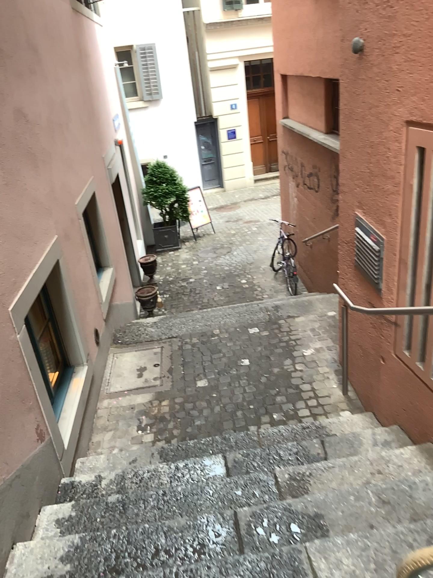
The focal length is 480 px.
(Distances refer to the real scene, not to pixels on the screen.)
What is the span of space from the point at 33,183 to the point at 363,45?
2.20 metres

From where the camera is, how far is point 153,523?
222 cm

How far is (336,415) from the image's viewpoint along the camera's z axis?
11.2 ft

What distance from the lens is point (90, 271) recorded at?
15.4 feet

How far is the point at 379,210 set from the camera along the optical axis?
2.77m

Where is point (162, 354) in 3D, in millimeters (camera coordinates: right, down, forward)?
(-526, 711, 4781)

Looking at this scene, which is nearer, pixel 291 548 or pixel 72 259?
pixel 291 548

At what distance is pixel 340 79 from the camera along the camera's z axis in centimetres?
321

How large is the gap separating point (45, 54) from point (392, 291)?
3421 millimetres

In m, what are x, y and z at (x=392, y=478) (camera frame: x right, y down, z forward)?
(0.85, 0.94, 2.32)

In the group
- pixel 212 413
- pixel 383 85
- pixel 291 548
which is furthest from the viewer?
pixel 212 413

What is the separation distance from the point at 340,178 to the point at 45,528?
2798 mm

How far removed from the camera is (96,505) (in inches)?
97.0

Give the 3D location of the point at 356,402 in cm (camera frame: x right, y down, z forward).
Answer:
(105, 89, 361)

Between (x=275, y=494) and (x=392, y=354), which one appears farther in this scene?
(x=392, y=354)

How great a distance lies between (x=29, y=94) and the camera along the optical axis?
3.41 meters

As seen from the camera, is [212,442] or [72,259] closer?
[212,442]

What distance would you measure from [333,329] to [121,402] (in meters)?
2.09

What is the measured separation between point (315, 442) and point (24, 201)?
2.32m

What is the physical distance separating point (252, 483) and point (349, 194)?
1.92 metres

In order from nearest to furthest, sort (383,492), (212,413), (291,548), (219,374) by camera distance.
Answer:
(291,548) → (383,492) → (212,413) → (219,374)

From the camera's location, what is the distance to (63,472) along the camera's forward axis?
300 cm

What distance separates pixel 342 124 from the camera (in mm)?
3246
